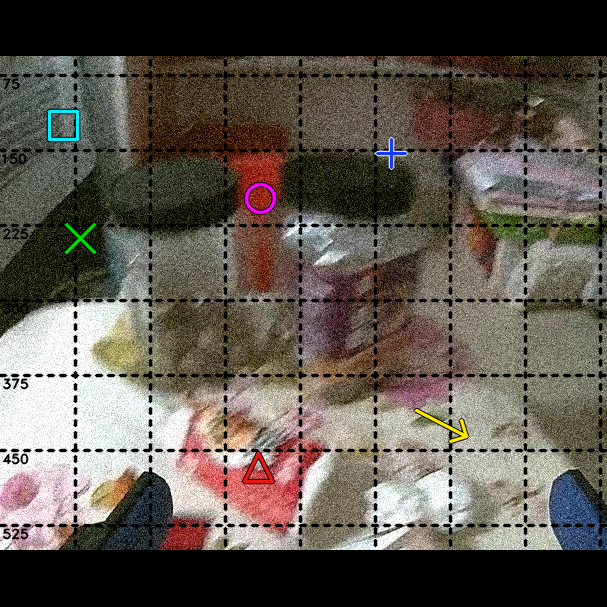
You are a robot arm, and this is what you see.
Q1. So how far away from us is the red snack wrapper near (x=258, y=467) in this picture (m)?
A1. 0.247

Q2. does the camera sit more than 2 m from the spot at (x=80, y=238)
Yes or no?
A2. no

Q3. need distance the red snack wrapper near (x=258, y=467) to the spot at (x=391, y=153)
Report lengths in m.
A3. 1.052

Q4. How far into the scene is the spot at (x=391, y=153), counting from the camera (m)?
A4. 1.151

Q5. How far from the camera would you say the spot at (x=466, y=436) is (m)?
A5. 0.314

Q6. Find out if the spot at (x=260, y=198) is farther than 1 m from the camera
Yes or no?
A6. no

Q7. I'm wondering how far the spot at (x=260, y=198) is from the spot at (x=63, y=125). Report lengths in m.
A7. 0.455

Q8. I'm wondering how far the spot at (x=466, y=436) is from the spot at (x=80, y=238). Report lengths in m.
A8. 0.948

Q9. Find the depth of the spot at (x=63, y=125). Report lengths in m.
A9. 0.817

